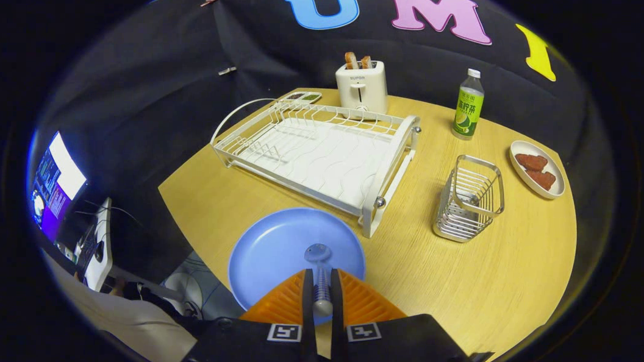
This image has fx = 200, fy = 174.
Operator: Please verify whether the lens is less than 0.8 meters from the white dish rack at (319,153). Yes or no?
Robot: yes
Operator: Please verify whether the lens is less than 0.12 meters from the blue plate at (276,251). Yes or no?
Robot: no
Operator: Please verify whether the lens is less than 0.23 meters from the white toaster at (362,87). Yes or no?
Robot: no
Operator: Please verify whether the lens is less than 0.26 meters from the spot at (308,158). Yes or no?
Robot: no
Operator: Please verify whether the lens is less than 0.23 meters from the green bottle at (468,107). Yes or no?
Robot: no
